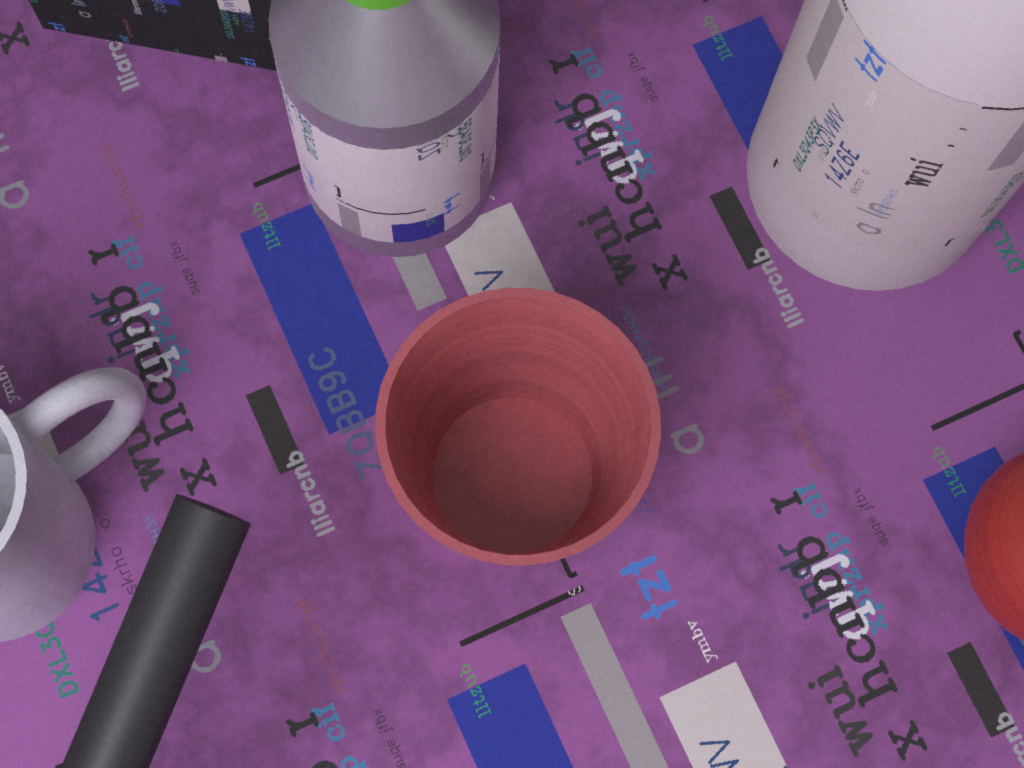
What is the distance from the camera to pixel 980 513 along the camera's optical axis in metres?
0.55

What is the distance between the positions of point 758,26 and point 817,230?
0.10 meters

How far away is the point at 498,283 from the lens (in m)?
0.61

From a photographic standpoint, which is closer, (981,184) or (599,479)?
(981,184)

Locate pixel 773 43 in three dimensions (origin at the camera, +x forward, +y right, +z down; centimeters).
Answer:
(63.7, 9.5, -12.4)

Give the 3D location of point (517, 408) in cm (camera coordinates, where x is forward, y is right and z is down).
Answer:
(59.5, 0.2, 0.8)

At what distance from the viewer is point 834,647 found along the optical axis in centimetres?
58.0

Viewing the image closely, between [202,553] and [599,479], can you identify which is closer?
[202,553]

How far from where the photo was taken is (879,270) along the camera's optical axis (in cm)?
59.3

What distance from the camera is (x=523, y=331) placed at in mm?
551

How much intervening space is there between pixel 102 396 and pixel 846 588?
9.90 inches

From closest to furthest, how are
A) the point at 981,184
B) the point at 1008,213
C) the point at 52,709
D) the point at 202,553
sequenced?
the point at 202,553 → the point at 981,184 → the point at 52,709 → the point at 1008,213

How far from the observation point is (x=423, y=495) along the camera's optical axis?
55.7 cm

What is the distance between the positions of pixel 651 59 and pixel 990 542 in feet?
0.70

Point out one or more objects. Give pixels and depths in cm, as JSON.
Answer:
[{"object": "cup", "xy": [518, 426], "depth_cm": 59.3}]

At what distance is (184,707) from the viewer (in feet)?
1.87

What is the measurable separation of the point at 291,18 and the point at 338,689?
0.22m

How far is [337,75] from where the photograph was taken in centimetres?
49.6
